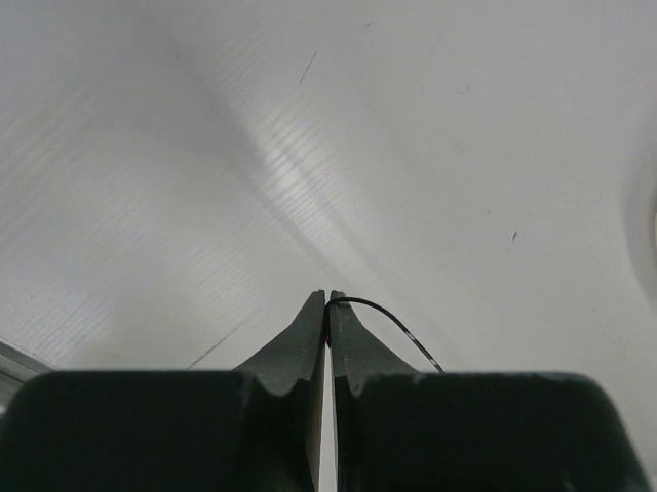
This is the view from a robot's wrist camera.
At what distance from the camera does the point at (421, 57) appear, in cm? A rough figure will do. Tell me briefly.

Depth: 21 centimeters.

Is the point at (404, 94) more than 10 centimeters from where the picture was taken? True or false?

true

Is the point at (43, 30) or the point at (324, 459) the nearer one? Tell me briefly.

Going with the point at (324, 459).

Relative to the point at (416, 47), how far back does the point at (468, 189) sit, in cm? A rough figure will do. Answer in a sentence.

It's 5 centimeters farther away.

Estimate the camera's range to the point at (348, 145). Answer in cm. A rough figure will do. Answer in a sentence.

It's about 22 centimeters away.

